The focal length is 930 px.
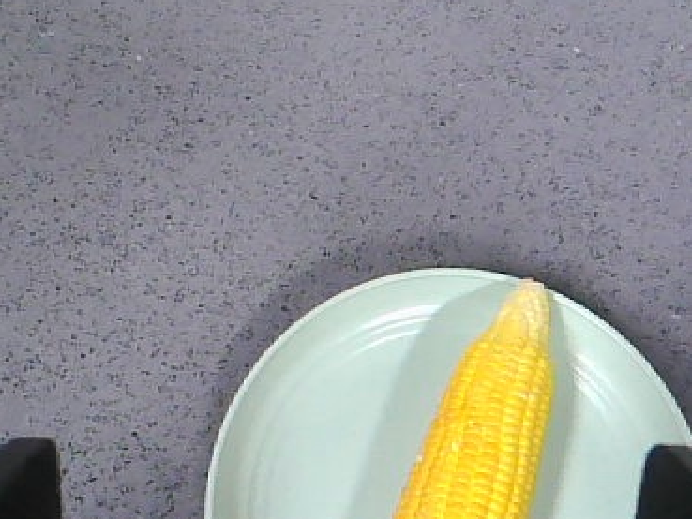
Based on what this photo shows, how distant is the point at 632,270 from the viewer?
0.428 meters

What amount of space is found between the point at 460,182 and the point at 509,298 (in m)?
0.087

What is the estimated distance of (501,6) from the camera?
500mm

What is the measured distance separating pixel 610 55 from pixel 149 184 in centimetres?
24.5

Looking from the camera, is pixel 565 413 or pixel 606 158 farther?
pixel 606 158

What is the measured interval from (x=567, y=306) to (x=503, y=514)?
98 millimetres

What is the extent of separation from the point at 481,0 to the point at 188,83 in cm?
16.2

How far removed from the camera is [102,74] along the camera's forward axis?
1.646 ft

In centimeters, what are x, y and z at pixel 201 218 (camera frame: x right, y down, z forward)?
(-7.1, -2.0, 45.8)

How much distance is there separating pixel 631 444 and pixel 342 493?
0.397 feet

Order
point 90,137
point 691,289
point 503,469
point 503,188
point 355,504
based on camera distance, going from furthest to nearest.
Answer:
point 90,137 > point 503,188 > point 691,289 > point 355,504 > point 503,469

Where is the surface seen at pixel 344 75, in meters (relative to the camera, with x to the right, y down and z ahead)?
(-0.001, -0.096, 0.488)

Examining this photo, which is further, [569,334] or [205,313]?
[205,313]

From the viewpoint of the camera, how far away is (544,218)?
44.3cm

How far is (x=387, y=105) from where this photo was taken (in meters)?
0.478

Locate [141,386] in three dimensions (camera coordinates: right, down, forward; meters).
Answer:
(-0.093, 0.058, 0.423)

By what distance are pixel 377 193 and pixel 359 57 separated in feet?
0.274

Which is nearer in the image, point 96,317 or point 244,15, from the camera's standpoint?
point 96,317

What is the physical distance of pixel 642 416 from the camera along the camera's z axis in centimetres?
38.0

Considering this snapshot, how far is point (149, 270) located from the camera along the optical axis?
448 mm

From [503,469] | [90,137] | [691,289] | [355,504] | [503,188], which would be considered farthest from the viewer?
[90,137]

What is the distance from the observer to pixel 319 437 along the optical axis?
15.68 inches

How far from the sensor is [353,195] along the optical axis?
45.7cm
